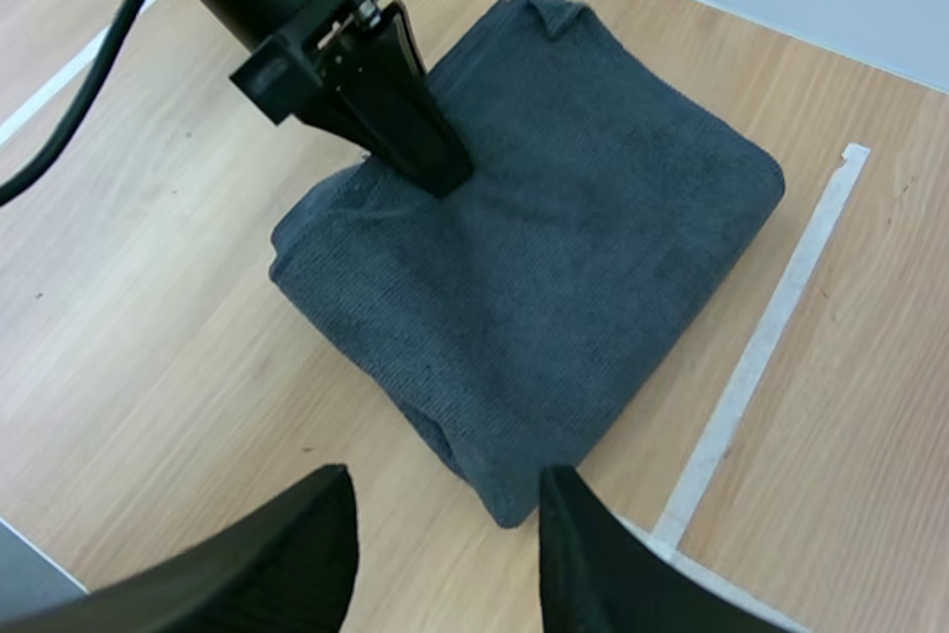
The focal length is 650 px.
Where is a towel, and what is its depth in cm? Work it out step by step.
Pixel: (513, 306)
Opposite edges: (384, 389), (672, 91)
Apparent size = √((672 − 384)² + (389 − 91)²) = 414 px
Actual size ≈ 19.3 cm
Depth = focal length × actual size / apparent size = 650 × 19.3 / 414 = 30.3 cm
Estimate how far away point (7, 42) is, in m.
0.42
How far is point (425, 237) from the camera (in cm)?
28.1
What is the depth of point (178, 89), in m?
0.40
